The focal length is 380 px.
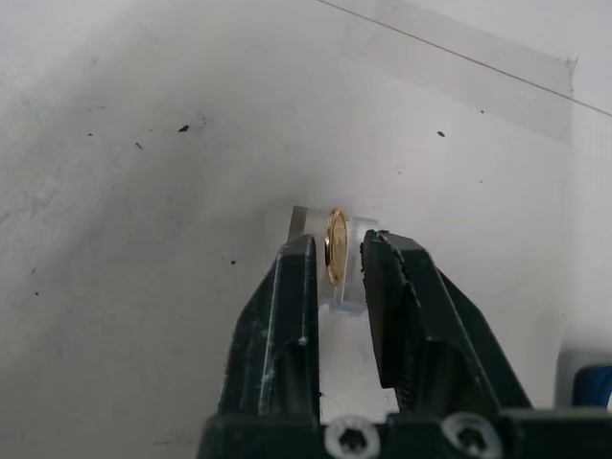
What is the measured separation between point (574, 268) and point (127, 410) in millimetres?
162

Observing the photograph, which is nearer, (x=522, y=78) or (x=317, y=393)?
(x=317, y=393)

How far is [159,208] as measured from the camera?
128mm

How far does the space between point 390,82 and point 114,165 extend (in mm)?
122

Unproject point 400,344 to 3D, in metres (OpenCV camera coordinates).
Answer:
(0.018, 0.022, 0.072)

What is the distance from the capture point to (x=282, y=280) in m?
0.07

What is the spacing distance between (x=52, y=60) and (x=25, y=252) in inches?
3.21

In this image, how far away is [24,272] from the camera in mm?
113

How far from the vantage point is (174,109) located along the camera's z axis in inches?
5.74

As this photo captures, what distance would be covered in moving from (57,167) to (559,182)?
0.658 feet

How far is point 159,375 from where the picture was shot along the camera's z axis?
106 mm

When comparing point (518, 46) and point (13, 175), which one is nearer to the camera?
point (13, 175)

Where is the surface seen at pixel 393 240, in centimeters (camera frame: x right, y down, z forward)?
(1.9, 0.2, 8.3)

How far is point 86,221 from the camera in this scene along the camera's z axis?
12.2cm

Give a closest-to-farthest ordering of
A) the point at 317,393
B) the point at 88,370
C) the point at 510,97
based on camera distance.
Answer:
the point at 317,393, the point at 88,370, the point at 510,97

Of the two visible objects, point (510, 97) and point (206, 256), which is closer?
point (206, 256)

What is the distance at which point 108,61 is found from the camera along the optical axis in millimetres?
150

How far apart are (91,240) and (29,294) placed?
23 millimetres

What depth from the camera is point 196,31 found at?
164mm

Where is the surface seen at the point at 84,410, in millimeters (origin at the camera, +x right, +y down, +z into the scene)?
(-60, 49, 100)

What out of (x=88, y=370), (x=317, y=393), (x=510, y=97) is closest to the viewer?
(x=317, y=393)

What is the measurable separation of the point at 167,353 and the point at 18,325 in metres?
0.04

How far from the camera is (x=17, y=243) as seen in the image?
0.12 m
